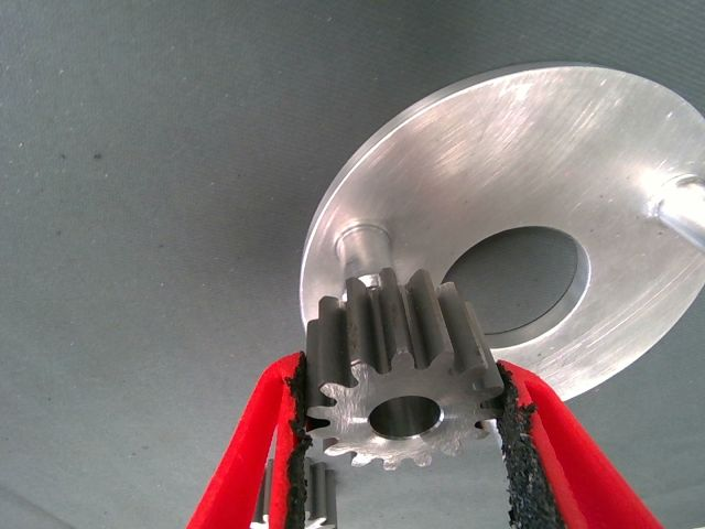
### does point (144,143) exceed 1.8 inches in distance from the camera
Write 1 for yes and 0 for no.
1

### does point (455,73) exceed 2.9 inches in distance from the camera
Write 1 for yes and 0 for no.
1

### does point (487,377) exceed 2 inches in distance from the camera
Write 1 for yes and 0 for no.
1

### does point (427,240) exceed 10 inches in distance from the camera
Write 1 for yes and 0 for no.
0

